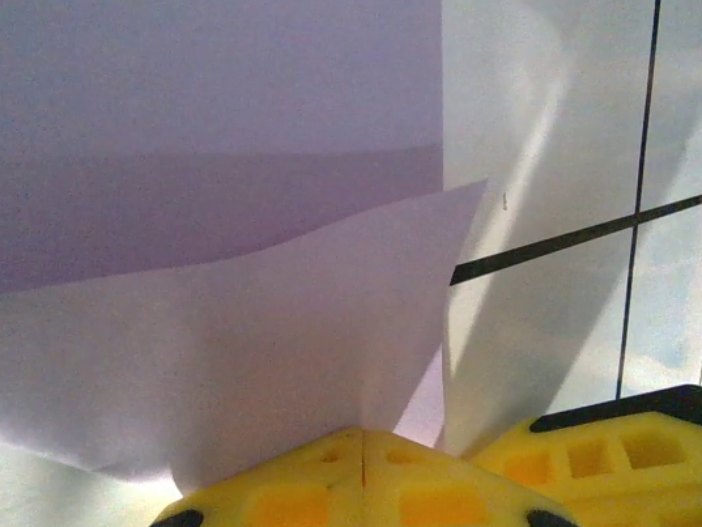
Question: How far is the table at (547,147) from where the picture was taken? Roughly is fine.
Answer: Looks like 12 cm.

Question: what is distance of point (341,262) to the camera
Roughly is fine.
Answer: Around 9 cm.

Question: How far from the camera would you say the paper at (194,343) is? Roughly is fine.
Answer: Roughly 7 cm.

Question: From the camera's point of view, is point (675,234) or point (162,487) farther away?
Answer: Point (675,234) is the more distant one.

Question: Tell me the distance from the viewpoint to point (234,233). Roughly is fine.
Answer: Roughly 7 cm from the viewpoint.

Question: What's the range from the camera to point (507,181)? Roughly is fine.
Answer: The camera is 11 cm from point (507,181).

